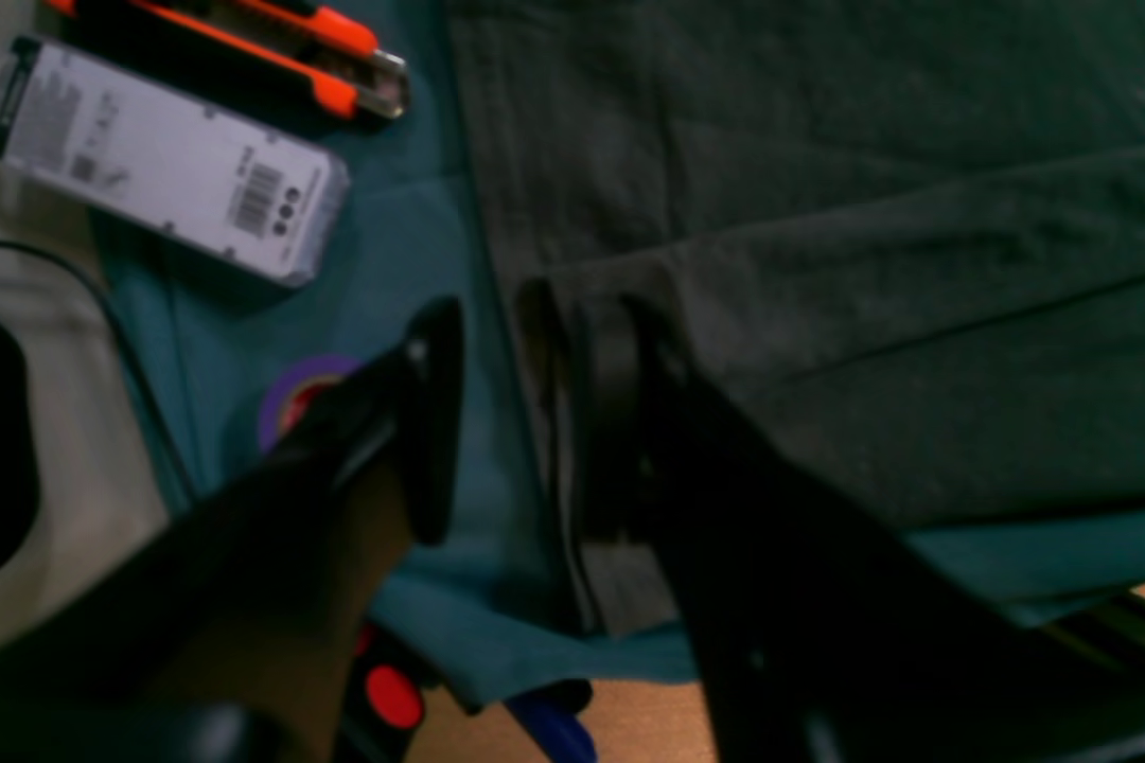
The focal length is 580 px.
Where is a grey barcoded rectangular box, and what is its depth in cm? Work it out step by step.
Position in the image: (166, 160)
Opposite edges: (132, 223), (184, 93)
Size in the image = sqrt((184 - 132)^2 + (223 - 93)^2) = 140 px
Physical size ≈ 4.8 cm
Distance = focal length * physical size / size in the image = 580 * 4.8 / 140 = 19.9 cm
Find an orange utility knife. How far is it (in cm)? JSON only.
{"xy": [271, 49], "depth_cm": 19.9}
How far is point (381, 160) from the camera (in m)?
0.209
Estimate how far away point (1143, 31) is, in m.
0.179
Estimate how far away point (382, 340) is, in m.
0.215
